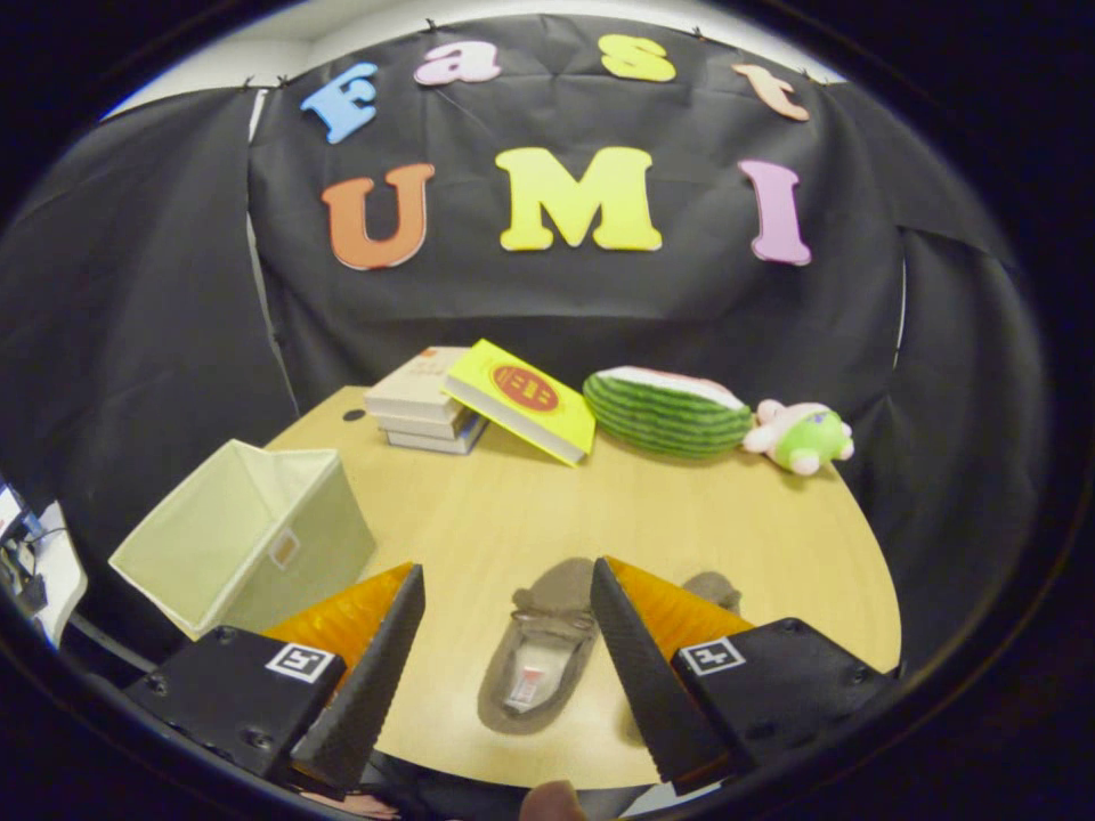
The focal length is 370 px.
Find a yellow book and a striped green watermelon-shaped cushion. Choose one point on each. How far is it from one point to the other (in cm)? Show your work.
Yellow book: at (508, 391), depth ≈ 62.3 cm
Striped green watermelon-shaped cushion: at (675, 414), depth ≈ 54.4 cm
Gap in the image plane ≈ 26.6 cm
Depth gap = 62.3 - 54.4 = 7.9 cm
Total distance = sqrt(gap in the image plane^2 + depth gap^2) = sqrt(26.6^2 + 7.9^2) = 27.7 cm
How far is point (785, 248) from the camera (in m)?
0.586
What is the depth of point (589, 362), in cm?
86.2
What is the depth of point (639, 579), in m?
0.122
